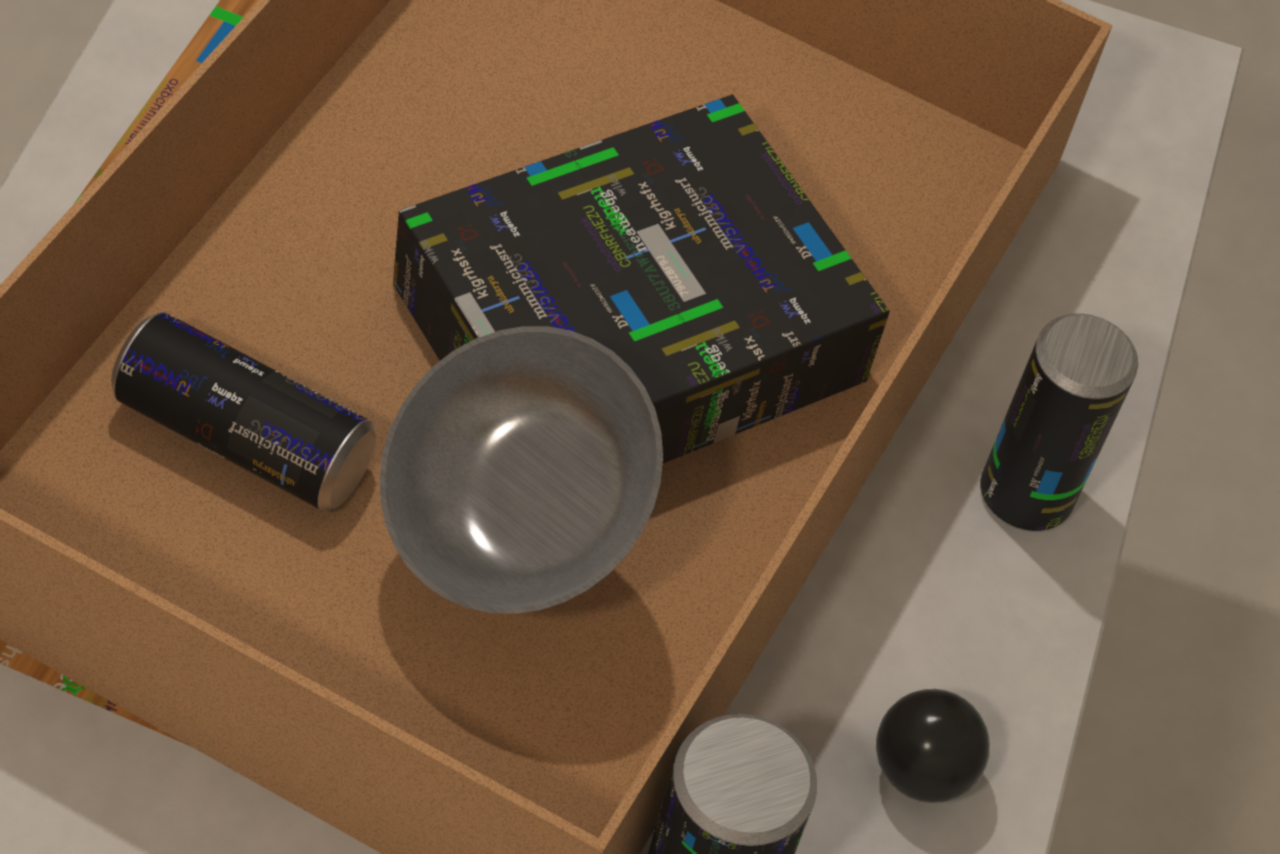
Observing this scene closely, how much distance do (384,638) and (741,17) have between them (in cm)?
49.2

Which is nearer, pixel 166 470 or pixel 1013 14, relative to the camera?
pixel 166 470

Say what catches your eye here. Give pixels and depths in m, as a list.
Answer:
- bowl (521, 469): 1.371 m
- box (656, 271): 1.448 m

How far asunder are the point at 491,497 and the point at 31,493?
9.48 inches

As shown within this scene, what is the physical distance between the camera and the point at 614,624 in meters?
1.398

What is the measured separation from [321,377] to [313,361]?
0.45 inches

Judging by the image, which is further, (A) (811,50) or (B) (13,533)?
(A) (811,50)

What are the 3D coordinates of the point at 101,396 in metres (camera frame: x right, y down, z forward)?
(-0.286, -0.016, 1.438)

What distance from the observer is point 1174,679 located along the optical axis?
84.76 inches

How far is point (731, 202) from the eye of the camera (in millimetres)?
1482

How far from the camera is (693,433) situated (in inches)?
57.02

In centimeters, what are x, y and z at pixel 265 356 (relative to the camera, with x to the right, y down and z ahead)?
(-20.3, -3.8, 146.6)

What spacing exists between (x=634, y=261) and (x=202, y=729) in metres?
0.344

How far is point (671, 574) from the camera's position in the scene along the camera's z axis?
1.420 m

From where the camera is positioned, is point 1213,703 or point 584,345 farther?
point 1213,703

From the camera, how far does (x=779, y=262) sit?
1462mm

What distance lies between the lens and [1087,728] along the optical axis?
2.117 meters

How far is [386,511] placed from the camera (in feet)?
4.406
